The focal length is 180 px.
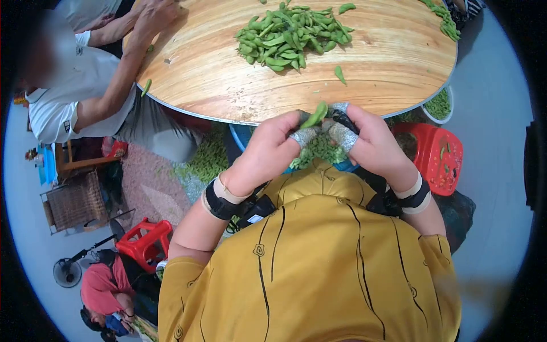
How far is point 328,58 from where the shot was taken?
0.257 m

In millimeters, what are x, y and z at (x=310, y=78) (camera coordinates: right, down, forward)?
(67, -149, 267)

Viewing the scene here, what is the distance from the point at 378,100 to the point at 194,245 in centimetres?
40.2

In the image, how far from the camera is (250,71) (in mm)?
278

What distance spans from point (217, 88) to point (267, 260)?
29.1cm

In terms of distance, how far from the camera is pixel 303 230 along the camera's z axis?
19.4cm

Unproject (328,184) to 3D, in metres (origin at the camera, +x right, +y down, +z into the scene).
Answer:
(0.100, 0.031, 0.296)

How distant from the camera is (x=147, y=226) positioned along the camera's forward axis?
50.91 inches

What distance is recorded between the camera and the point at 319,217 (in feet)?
0.695

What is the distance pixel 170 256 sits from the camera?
9.15 inches

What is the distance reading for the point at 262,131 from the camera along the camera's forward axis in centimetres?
21.0

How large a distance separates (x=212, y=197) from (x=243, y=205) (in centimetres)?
4.6

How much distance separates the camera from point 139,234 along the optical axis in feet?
4.070

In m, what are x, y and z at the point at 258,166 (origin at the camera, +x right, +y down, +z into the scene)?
(-0.015, 0.001, 0.206)

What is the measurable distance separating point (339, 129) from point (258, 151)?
103 mm

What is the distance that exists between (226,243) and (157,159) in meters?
1.335

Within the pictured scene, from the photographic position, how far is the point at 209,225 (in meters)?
0.241
